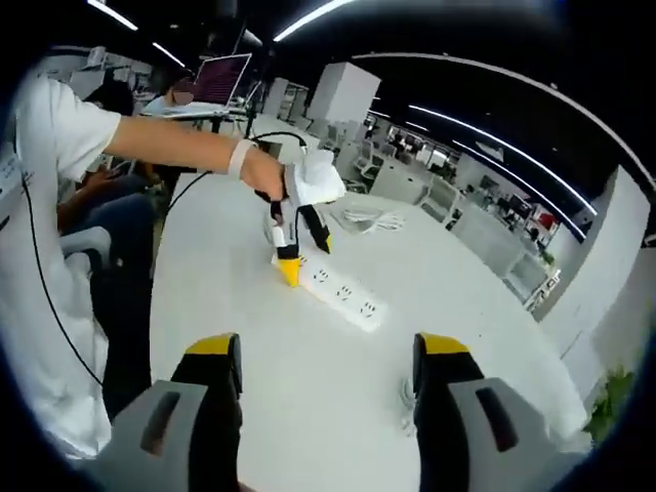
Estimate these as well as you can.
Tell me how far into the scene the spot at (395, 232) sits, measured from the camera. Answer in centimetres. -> 69.6 cm.
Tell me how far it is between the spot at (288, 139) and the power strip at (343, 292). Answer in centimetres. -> Straight line: 202.6 cm.
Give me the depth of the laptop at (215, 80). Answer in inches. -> It's 23.1 in away.
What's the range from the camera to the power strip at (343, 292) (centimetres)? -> Approximately 33.0 cm.
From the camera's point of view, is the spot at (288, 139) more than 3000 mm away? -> no
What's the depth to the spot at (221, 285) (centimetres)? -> 28.7 cm, roughly.
